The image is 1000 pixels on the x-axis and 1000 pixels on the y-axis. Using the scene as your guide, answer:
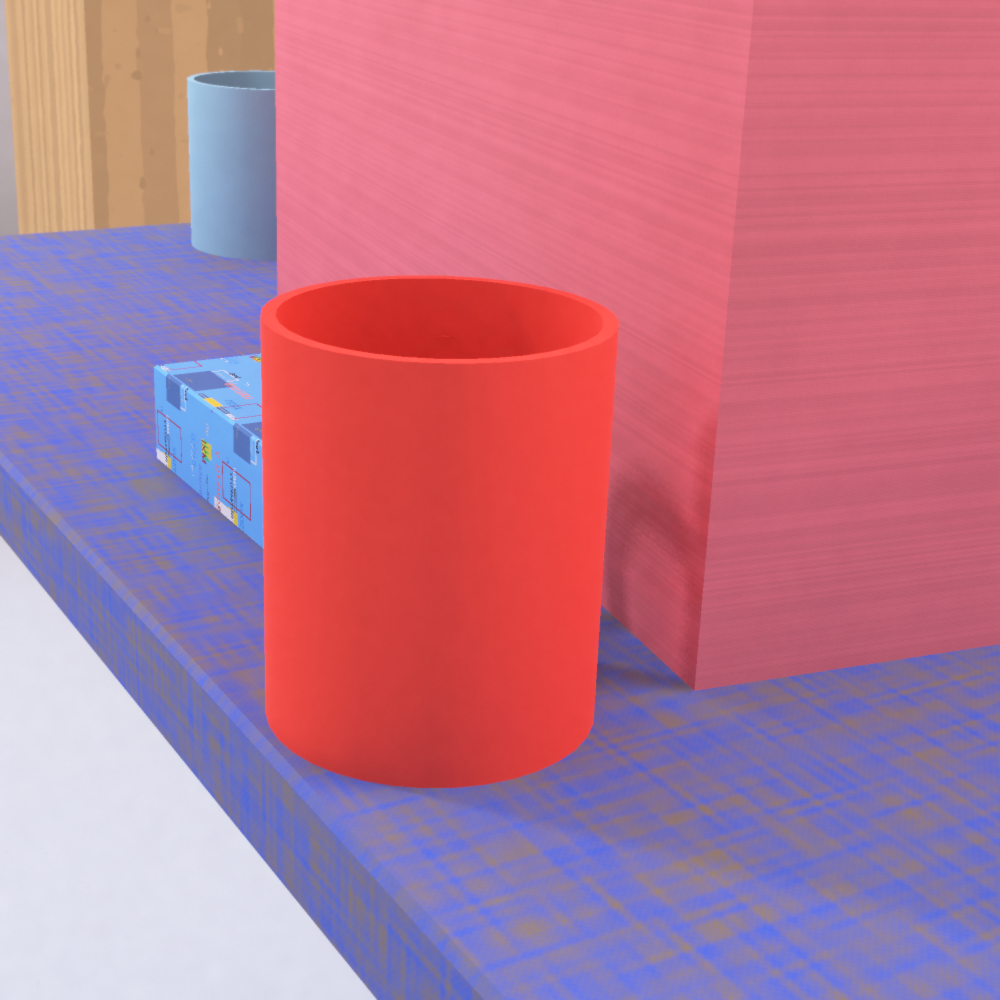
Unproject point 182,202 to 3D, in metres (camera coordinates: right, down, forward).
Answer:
(-0.389, -0.364, 2.050)

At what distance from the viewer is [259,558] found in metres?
0.450

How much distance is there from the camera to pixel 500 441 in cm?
31.6

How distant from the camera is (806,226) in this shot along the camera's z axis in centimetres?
35.5

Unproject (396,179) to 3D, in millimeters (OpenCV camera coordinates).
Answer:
(-34, -105, 551)

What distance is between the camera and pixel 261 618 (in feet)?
1.358

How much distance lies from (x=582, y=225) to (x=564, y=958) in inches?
7.76

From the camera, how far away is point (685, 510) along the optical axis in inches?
15.00

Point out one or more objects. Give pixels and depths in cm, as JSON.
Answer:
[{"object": "mug", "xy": [434, 524], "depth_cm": 32.0}]

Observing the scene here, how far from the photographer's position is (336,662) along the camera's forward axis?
335 millimetres

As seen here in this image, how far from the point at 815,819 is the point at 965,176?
0.470 ft

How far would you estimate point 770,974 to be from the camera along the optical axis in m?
0.285

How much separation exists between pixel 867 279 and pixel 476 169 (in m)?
0.154

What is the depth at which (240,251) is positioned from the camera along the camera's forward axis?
2.613ft

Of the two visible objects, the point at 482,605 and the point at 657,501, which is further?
the point at 657,501

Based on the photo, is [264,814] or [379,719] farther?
[264,814]

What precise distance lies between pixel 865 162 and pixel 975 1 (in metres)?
0.040

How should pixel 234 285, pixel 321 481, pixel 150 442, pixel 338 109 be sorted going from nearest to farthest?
pixel 321 481 < pixel 150 442 < pixel 338 109 < pixel 234 285
